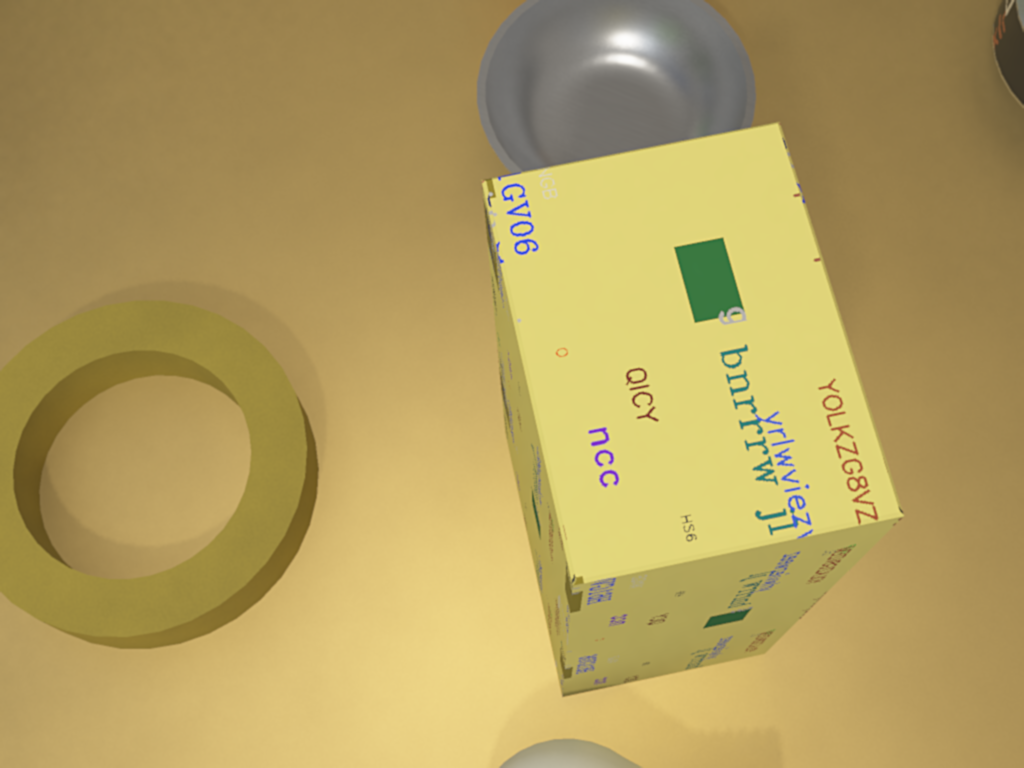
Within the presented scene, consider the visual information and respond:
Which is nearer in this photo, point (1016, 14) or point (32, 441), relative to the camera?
point (32, 441)

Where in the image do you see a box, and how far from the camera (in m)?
[678, 404], 0.268 m

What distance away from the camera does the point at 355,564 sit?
17.32 inches

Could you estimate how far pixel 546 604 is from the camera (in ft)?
1.310

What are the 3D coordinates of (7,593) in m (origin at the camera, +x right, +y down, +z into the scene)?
(-0.156, 0.065, 0.415)

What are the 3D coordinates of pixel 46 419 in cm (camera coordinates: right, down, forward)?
(-15.4, 1.2, 44.6)

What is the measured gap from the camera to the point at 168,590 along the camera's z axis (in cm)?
41.4

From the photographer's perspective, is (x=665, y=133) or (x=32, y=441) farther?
(x=665, y=133)

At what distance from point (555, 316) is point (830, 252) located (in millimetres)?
226

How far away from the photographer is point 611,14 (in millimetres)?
492

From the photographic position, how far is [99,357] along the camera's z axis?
0.441 m

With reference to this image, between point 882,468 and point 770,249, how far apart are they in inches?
2.01

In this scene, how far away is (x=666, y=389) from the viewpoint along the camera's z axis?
26.9 cm

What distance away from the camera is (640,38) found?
0.494 metres

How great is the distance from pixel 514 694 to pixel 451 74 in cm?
22.8

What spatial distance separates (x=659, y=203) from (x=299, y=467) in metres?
0.185

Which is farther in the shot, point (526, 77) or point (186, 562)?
point (526, 77)

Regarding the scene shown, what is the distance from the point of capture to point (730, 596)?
1.008 ft
